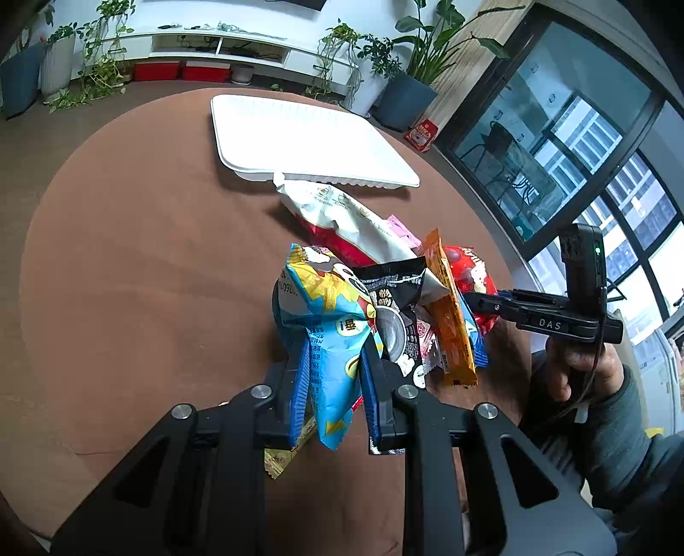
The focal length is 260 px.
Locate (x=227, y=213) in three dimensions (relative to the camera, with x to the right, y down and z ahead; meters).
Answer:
(-0.099, -0.056, 0.231)

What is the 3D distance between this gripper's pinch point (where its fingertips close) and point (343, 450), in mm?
91

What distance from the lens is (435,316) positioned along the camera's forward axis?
216 mm

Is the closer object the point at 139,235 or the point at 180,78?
the point at 139,235

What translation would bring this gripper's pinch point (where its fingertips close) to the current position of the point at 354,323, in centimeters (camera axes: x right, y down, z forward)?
(0.9, -1.4, -2.5)

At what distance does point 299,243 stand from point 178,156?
0.594ft

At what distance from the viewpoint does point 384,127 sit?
7.383 feet

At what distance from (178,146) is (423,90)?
246.0cm

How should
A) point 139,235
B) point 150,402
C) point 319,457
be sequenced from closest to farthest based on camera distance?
point 150,402
point 319,457
point 139,235

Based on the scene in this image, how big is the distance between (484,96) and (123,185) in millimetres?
3219

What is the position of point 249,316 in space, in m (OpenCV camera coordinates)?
(-0.060, 0.032, 0.186)

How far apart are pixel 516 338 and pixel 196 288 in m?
0.42

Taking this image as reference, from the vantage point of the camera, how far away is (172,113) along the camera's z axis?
0.29m

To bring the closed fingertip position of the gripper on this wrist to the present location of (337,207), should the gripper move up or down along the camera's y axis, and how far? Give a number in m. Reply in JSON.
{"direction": "up", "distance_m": 0.090}

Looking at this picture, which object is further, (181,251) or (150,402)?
(181,251)

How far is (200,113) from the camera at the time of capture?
12.42 inches

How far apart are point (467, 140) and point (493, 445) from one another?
10.744ft

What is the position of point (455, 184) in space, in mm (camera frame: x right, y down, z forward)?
(1209, -873, 2289)

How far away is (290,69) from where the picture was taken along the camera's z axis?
4.956 ft

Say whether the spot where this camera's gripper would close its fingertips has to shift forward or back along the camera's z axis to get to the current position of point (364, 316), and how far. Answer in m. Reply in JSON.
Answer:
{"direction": "back", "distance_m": 0.025}

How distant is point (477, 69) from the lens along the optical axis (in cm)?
181.1

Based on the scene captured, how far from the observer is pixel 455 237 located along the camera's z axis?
0.41 metres

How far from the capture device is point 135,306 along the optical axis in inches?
5.83

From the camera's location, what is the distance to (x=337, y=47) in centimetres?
147.8

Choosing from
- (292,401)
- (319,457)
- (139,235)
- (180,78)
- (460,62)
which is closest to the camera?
(292,401)

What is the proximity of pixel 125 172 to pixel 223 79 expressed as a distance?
1.92 meters

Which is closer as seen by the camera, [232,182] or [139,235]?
[139,235]
